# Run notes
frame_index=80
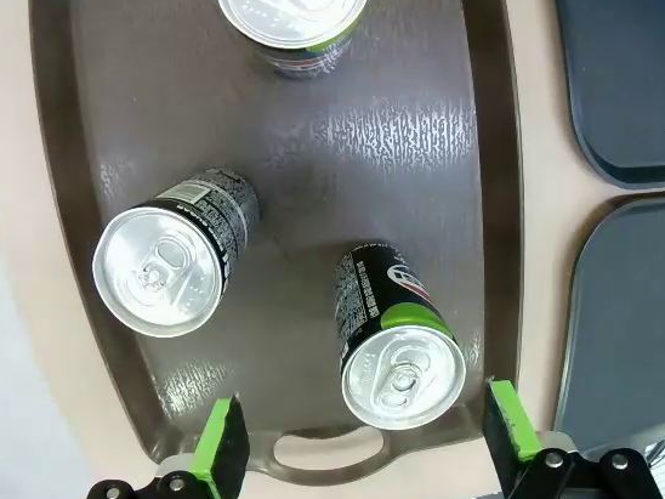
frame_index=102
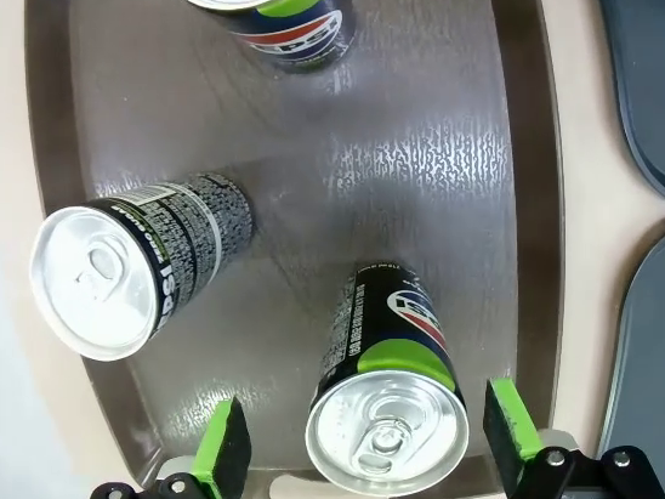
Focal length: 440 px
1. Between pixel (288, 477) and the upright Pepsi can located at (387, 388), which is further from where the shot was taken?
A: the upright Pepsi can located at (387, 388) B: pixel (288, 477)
B
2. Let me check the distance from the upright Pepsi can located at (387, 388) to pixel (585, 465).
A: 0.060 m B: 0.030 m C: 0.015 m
A
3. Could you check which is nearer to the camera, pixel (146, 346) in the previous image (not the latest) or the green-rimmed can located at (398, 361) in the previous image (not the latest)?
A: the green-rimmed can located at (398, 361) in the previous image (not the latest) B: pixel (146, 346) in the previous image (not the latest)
A
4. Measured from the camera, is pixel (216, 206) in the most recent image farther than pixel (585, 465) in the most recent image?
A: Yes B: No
A
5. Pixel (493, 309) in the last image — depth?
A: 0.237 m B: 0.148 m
A
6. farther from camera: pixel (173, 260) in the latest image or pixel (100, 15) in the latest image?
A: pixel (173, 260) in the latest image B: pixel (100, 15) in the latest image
B
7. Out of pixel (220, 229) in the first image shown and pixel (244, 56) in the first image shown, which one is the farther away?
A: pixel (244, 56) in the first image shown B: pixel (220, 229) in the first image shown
A
